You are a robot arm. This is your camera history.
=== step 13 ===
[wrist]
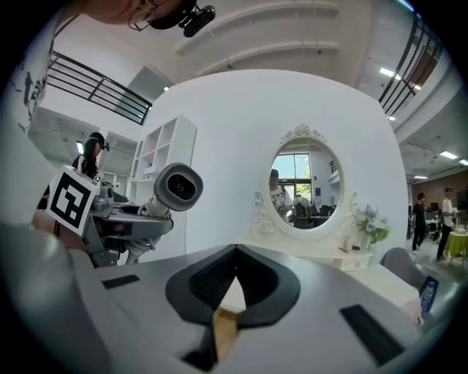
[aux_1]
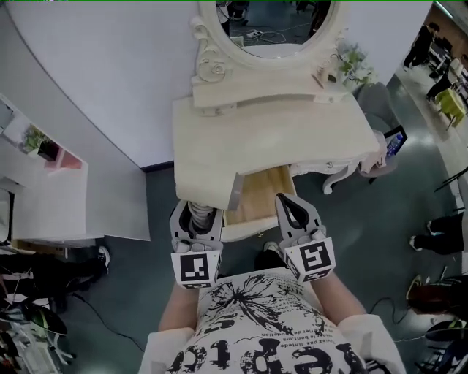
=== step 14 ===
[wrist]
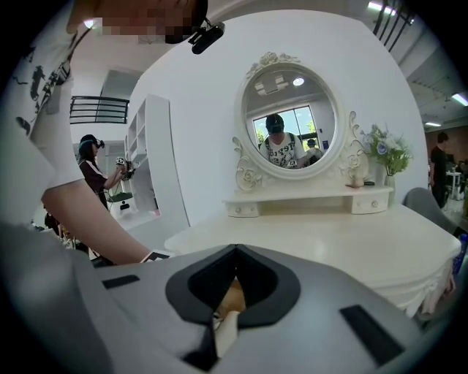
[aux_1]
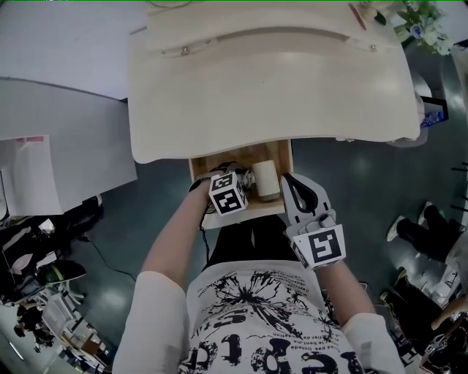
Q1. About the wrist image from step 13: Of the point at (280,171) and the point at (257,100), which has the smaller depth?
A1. point at (280,171)

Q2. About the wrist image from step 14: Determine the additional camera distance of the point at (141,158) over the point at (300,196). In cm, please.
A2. 41.9

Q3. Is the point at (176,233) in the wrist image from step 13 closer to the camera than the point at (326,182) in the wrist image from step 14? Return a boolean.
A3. false

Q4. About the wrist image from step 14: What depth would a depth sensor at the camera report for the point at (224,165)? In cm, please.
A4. 67.5

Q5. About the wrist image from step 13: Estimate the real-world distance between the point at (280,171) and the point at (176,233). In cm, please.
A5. 98.5

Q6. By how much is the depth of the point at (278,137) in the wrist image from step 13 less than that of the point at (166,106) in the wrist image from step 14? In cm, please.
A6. 14.7

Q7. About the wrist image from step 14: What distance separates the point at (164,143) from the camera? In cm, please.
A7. 86.3

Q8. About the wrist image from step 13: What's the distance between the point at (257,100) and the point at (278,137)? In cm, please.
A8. 45.2

